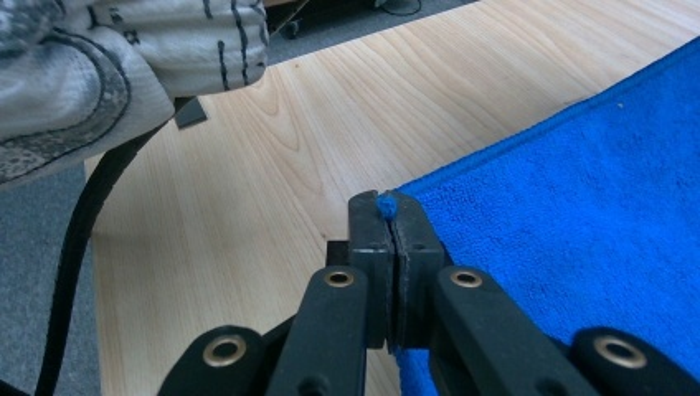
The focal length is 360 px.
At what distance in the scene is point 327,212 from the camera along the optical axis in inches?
8.04

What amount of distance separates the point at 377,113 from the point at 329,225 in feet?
0.318

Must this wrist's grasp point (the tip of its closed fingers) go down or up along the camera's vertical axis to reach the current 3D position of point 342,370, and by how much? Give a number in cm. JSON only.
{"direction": "down", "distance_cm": 1.7}

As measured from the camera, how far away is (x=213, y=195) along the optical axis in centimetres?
21.5

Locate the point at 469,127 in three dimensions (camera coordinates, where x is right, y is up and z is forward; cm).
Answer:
(8.0, 4.7, 23.9)

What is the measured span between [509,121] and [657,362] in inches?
8.45

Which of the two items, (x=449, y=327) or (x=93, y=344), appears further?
(x=93, y=344)

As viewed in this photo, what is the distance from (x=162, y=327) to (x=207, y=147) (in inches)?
4.65

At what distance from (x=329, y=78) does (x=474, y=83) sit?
110mm

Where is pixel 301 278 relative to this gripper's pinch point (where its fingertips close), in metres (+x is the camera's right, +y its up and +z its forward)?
(-0.033, -0.034, 0.068)

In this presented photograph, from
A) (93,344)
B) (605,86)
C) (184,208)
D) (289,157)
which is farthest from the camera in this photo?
(605,86)

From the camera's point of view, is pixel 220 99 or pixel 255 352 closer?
pixel 255 352

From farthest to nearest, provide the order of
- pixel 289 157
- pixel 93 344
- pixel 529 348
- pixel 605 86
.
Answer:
1. pixel 605 86
2. pixel 289 157
3. pixel 93 344
4. pixel 529 348

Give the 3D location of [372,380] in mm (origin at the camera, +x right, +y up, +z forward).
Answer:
(10, -77, 150)

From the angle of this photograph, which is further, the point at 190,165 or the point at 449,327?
the point at 190,165

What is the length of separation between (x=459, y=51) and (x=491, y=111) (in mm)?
74

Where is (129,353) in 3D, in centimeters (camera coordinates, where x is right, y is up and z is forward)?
(-10.0, -7.1, 16.3)

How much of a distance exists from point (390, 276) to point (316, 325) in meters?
0.026

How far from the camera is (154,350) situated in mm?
163

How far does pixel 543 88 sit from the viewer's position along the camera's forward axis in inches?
10.24

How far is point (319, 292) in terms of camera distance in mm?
66

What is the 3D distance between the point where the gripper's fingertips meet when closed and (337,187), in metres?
0.104

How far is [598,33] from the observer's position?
298 mm

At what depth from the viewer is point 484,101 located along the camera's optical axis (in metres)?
0.254

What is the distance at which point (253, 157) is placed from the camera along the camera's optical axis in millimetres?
232

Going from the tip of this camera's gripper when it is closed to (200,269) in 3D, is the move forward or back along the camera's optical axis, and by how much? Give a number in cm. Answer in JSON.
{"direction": "forward", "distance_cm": 7.4}

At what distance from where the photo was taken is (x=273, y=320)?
0.169 metres
